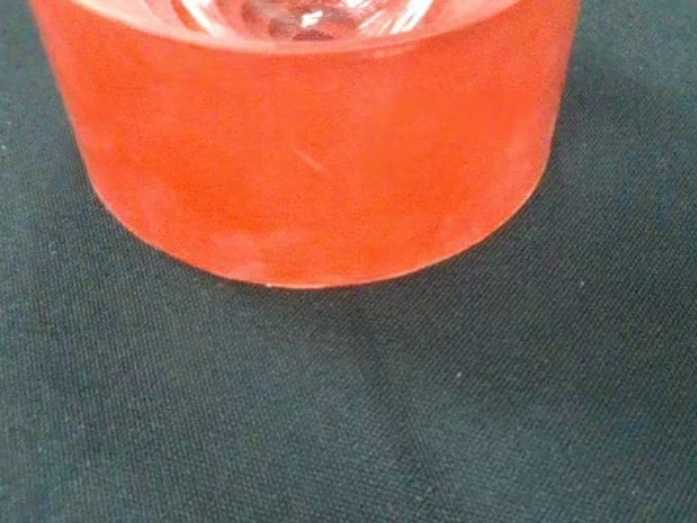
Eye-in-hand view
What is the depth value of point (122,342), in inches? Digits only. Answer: 6.2
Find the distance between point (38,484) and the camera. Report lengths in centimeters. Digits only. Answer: 14.0
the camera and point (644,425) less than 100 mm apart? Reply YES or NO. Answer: NO.
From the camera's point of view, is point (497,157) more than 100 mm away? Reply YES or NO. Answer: YES.
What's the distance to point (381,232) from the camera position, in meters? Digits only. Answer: 0.155
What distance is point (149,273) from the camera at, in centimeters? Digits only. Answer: 16.6
